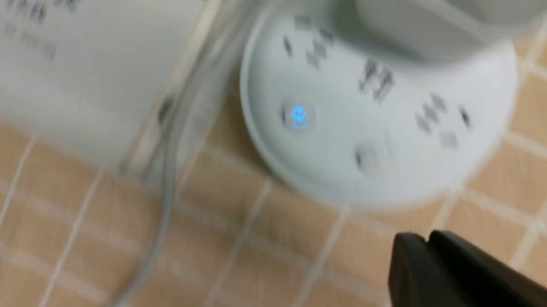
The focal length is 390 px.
(1) depth of the point at (459,163)
Roughly is fine. Reply in plain English.
Solution: It's about 19 cm away.
(2) How distant is the point at (59,223) from the point at (263,263)? Roughly is fine. Reply in plain English.
Solution: Estimated: 13 cm.
(3) What's the as-the-crow-flies distance from the point at (459,163) to the point at (133,57)? Roughly is fine. Reply in plain English.
Solution: About 17 cm.
(4) distance camera the point at (133,57)
Roughly is fine. Reply in plain English.
Solution: Roughly 19 cm.
(5) I'd like the distance from the camera to the point at (18,102). Roughly is fine. Reply in plain English.
Solution: Close to 20 cm.
